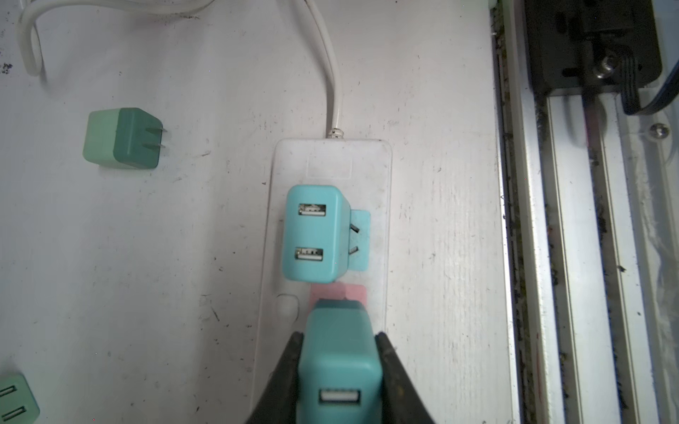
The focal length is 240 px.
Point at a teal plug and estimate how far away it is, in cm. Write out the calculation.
Location: (340, 367)
Endpoints: (299, 361), (380, 363)
Apparent size = sqrt((380 - 299)**2 + (363 - 361)**2) = 81 px
Actual size ~ 2.4 cm
Depth = focal length * actual size / apparent size = 240 * 2.4 / 81 = 7.1 cm
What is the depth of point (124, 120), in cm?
18.5
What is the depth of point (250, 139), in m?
0.20
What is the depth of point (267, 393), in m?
0.07
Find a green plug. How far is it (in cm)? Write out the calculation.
Location: (123, 133)
Endpoints: (119, 167), (127, 108)
Apparent size = sqrt((127 - 119)**2 + (167 - 108)**2) = 60 px
Actual size ~ 4.4 cm
Depth = focal length * actual size / apparent size = 240 * 4.4 / 60 = 17.6 cm
